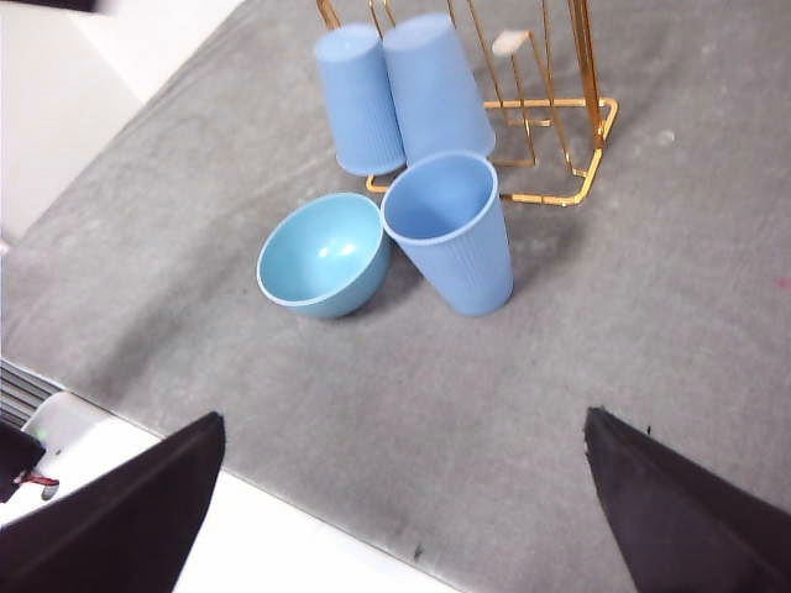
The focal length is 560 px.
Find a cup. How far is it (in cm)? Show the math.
Location: (440, 210)
Endpoints: (432, 157), (458, 311)
Size in the image = √((458 - 432)² + (311 - 157)²) = 156 px
Actual size ≈ 11.7 cm
Depth = focal length · actual size / size in the image = 560 · 11.7 / 156 = 42.0 cm
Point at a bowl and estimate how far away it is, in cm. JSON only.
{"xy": [325, 258], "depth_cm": 51.7}
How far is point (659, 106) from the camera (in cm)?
49.1
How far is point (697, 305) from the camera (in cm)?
37.4
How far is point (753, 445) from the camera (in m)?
0.314
